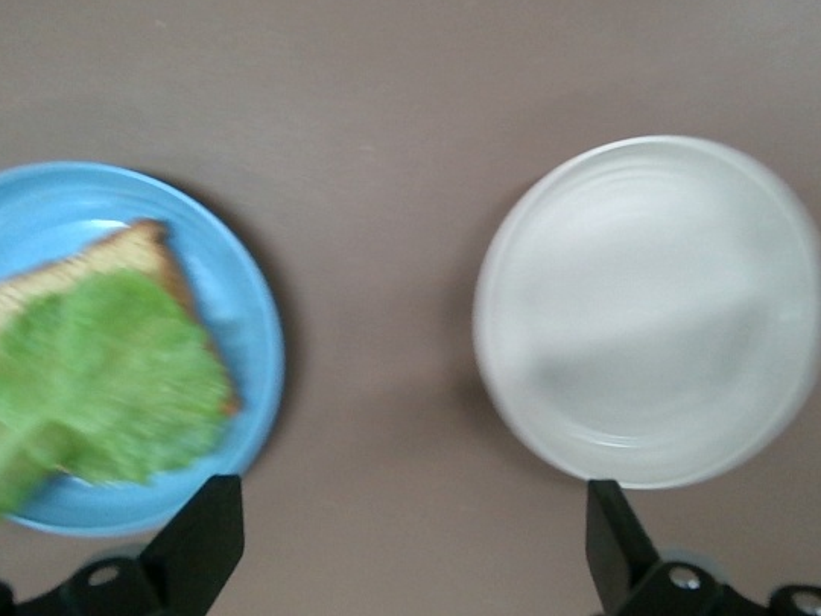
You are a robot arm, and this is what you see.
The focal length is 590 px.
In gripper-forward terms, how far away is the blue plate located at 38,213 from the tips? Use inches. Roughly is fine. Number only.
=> 6
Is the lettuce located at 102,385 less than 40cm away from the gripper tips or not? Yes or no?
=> Yes.
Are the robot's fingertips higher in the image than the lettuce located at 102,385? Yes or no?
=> No.
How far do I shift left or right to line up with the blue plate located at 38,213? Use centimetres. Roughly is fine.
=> 21 to the left
